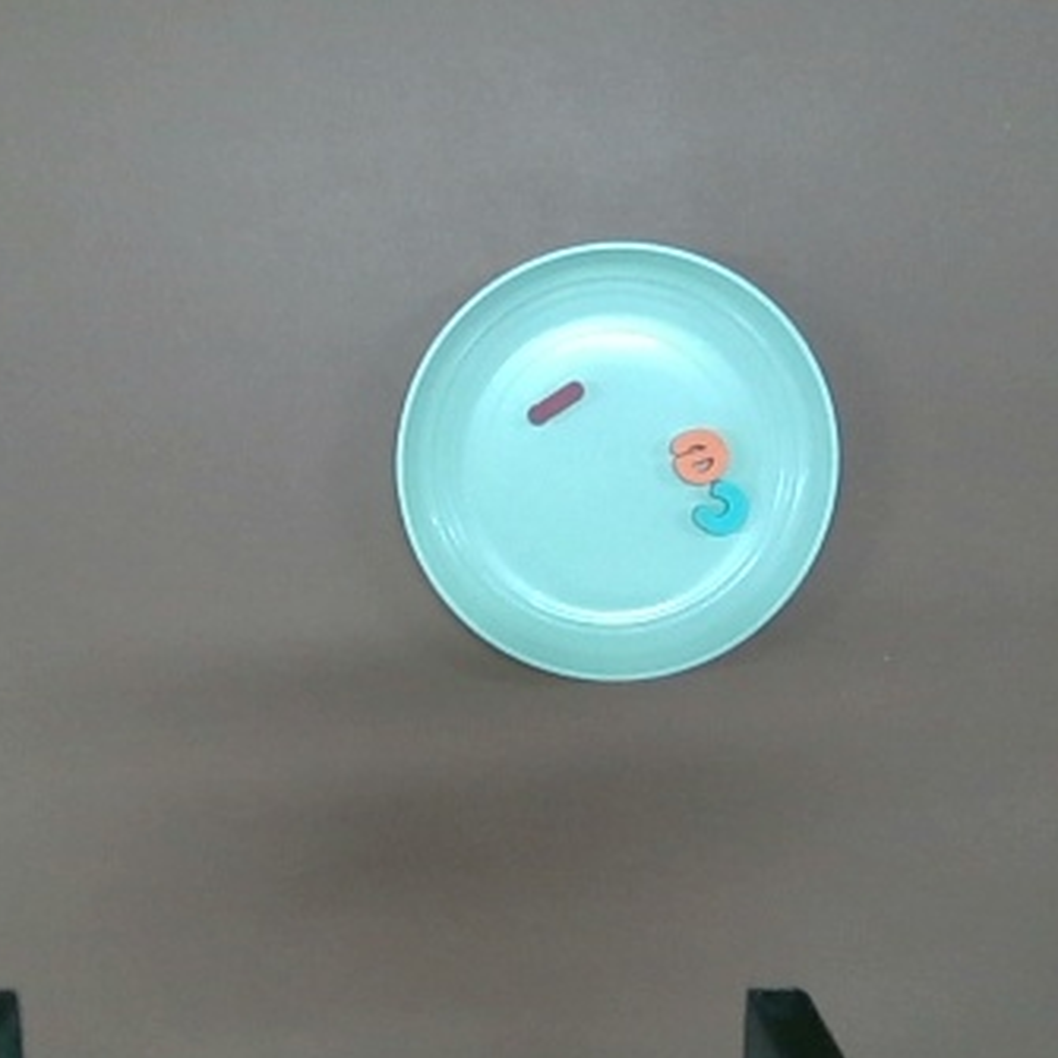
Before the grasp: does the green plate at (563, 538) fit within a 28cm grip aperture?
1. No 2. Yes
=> 2
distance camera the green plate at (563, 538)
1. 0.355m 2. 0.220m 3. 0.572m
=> 3
